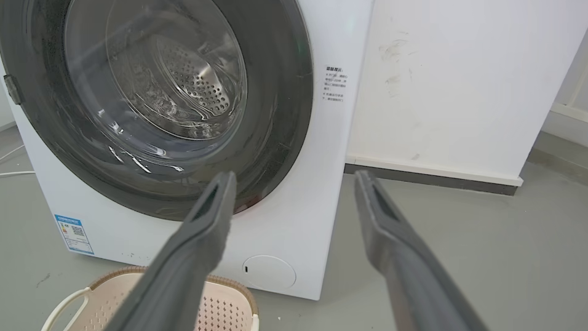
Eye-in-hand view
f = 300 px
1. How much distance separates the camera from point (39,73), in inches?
Its depth is about 18.1 inches.
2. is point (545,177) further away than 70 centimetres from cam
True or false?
True.
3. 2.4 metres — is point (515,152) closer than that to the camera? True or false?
True.
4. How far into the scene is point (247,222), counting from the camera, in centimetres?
About 57.2 centimetres.
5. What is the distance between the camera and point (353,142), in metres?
1.096 metres or so.
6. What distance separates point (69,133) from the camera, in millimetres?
It's 503 millimetres away.
